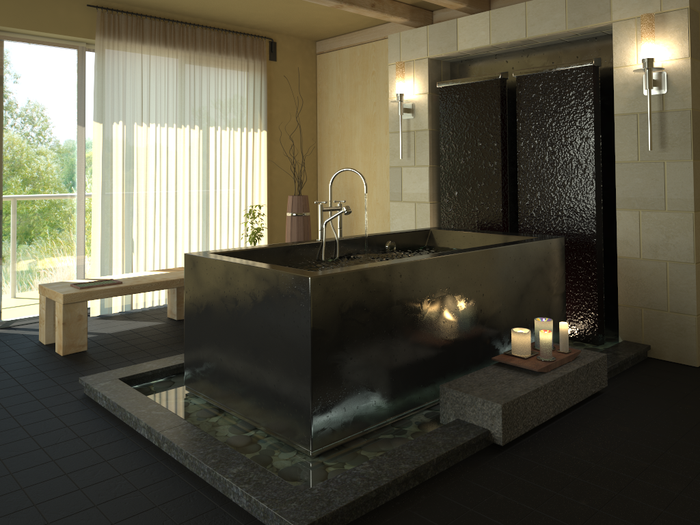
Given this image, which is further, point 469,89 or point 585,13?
point 469,89

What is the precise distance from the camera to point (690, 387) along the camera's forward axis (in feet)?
10.9

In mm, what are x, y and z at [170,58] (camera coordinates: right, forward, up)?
(-1554, 5251, 1688)

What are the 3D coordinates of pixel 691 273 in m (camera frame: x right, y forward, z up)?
(2.04, 3.63, -0.12)

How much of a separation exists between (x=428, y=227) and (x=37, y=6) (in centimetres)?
345

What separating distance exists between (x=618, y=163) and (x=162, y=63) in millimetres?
3728

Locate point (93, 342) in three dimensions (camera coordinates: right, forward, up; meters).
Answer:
(-1.83, 4.33, -0.64)

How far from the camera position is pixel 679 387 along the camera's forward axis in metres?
3.34

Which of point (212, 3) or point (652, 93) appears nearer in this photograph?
point (652, 93)

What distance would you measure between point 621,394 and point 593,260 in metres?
1.11

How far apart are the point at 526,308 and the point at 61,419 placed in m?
2.61

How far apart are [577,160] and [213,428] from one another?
2.88m

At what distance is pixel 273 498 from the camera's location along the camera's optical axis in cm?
213

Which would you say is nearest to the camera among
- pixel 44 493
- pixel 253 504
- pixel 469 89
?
pixel 253 504

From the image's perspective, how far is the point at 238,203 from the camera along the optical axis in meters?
5.88

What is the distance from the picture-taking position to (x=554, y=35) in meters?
4.15

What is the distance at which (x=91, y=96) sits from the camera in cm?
506

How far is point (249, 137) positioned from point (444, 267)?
337cm

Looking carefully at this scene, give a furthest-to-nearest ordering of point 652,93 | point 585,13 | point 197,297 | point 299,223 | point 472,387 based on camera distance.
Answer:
point 299,223 → point 585,13 → point 652,93 → point 197,297 → point 472,387

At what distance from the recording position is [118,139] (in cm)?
500

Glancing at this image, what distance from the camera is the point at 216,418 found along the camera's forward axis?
9.74 ft

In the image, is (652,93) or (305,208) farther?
(305,208)

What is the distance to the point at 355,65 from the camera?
5981 mm
